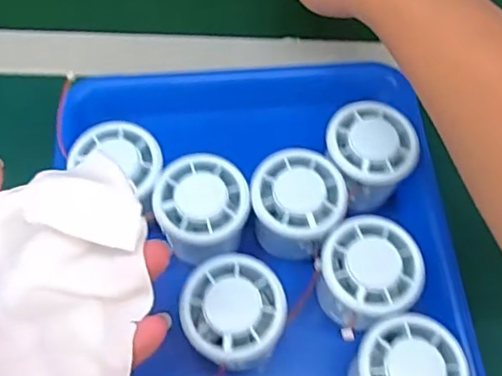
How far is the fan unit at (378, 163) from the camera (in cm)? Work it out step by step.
Endpoints: (371, 101), (371, 211)
True size: about 7.3 cm
Size in pixels = 211 - 101 = 110 px
Focal length: about 600 px
Distance = focal length * true size / size in pixels = 600 * 7.3 / 110 = 39.8 cm
